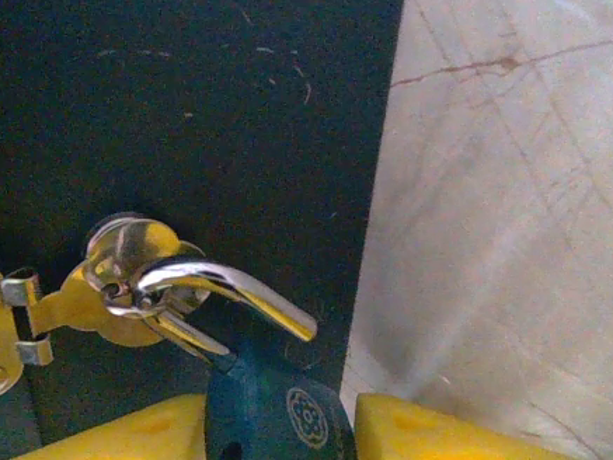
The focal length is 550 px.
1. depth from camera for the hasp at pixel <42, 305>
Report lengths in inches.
From the lens, the hasp at pixel <42, 305> is about 2.8 inches away.
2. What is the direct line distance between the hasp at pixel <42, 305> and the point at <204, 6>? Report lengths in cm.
The straight-line distance between the hasp at pixel <42, 305> and the point at <204, 6> is 4.4 centimetres.
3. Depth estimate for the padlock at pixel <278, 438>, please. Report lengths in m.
The estimated depth of the padlock at pixel <278, 438> from the camera is 0.078 metres.
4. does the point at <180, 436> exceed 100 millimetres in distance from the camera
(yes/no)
no
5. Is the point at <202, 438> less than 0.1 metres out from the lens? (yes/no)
yes
